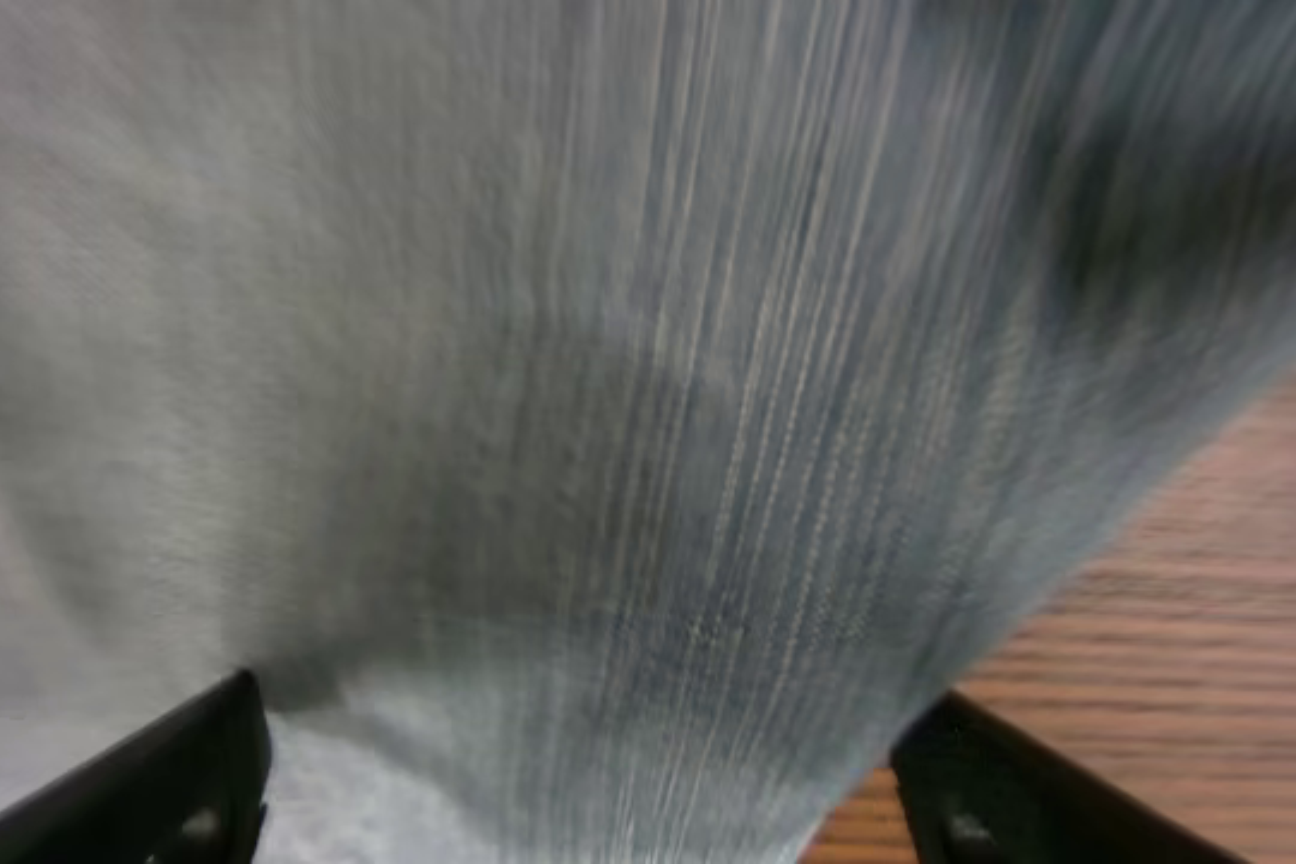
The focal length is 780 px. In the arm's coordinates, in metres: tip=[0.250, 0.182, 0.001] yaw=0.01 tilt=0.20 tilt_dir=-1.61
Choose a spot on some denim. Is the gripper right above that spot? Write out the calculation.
Denim: pixel (548, 370)
Spot straight below the gripper: (597, 651)
Gap right in the image ≈ -0.005 m
Gap up in the image ≈ 0.042 m
Image right, in the arm's axes = (cos(yaw), sin(yaw)) = (cos(0.01), sin(0.01)) = (1.000, 0.010)
Image up, in the arm's axes = (-sin(yaw), cos(yaw)) = (-0.010, 1.000)
Move = gap right × image right + gap up × image up = -0.005 × (1.000, 0.010) + 0.042 × (-0.010, 1.000) = (-0.005, 0.042) m
New position = tip + move = (0.250, 0.182) + (-0.005, 0.042) = (0.245, 0.224) m
Length of the move = √((-0.005)² + 0.042²) = 0.042 m
Lined up (within 0.02 m)? 0.042 ≥ 0.02, so no
